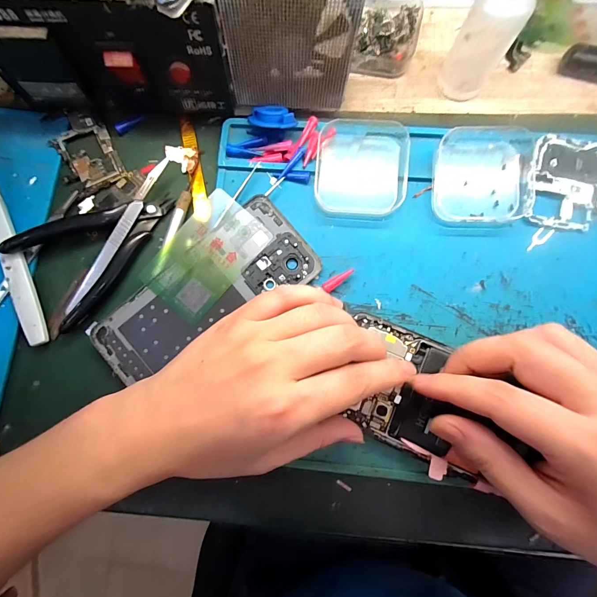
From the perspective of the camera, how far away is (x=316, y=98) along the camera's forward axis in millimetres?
244

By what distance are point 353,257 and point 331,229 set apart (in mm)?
26

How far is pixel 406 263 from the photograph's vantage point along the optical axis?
23.4cm

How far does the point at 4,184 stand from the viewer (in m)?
0.233

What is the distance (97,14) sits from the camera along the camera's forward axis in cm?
17.9

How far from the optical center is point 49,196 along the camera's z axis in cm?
24.1

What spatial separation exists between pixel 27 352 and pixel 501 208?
0.353 meters

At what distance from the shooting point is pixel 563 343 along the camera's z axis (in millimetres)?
171

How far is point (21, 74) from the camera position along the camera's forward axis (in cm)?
21.0

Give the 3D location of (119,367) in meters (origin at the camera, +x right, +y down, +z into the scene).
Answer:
(-0.124, 0.048, 0.210)

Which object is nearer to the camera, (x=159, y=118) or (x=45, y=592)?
(x=159, y=118)

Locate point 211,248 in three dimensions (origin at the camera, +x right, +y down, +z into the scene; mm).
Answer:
(-62, -34, 224)

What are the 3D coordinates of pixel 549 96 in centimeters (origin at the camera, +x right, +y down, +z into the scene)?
(19.2, -15.4, 26.9)

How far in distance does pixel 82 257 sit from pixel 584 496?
0.322m

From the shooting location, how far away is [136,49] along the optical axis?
7.75 inches

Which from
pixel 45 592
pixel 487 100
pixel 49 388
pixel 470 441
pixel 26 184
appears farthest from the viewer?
pixel 45 592

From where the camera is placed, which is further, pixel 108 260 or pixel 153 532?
pixel 153 532

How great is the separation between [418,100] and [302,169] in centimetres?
11.0

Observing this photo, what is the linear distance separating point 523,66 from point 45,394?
0.436 metres

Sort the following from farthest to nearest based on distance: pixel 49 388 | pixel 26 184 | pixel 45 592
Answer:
pixel 45 592
pixel 26 184
pixel 49 388

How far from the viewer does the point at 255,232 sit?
0.228 m

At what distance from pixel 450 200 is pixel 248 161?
14.9 cm

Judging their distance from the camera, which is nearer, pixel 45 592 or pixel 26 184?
pixel 26 184
